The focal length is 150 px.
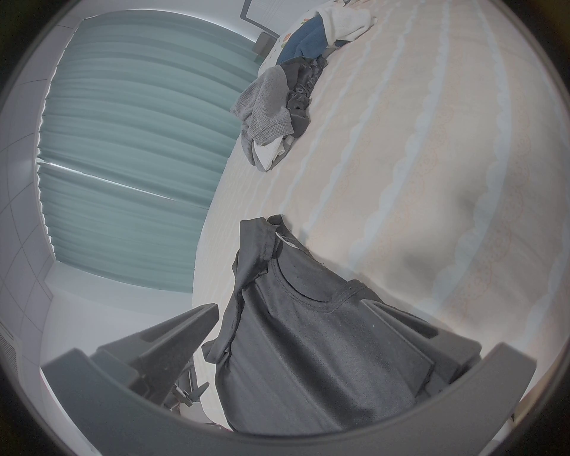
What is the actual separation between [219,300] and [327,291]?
1.351ft

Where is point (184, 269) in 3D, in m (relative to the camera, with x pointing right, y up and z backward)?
(-1.430, -0.588, -1.912)

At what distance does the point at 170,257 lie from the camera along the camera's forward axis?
172.3cm

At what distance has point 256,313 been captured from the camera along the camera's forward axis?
220 mm

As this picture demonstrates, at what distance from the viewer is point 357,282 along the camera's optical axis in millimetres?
121

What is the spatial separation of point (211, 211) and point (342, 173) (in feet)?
3.483

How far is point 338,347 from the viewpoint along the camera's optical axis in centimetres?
11.8

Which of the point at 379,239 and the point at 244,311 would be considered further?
the point at 244,311

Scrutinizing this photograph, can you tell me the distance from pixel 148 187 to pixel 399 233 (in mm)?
1844

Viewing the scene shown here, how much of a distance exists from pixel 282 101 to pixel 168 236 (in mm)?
1934

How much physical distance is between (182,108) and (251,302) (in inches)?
61.76

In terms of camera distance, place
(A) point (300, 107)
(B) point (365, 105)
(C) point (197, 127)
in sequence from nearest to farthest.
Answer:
(B) point (365, 105)
(A) point (300, 107)
(C) point (197, 127)

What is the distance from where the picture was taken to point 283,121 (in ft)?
0.779

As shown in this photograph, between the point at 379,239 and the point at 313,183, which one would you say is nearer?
the point at 379,239

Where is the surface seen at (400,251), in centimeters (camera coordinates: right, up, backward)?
(9.2, -1.8, -10.4)

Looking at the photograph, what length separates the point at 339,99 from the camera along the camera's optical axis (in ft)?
0.646

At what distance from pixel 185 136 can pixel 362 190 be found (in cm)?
155.7

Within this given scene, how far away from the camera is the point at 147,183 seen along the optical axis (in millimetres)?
1155

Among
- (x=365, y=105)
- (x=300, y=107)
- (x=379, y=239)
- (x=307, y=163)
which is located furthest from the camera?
(x=300, y=107)

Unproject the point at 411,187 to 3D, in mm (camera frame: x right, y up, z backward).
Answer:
(106, 34, -103)

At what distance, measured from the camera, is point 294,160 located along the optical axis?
265 mm

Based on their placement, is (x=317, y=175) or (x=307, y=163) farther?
(x=307, y=163)

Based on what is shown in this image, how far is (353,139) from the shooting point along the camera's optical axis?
0.163 metres
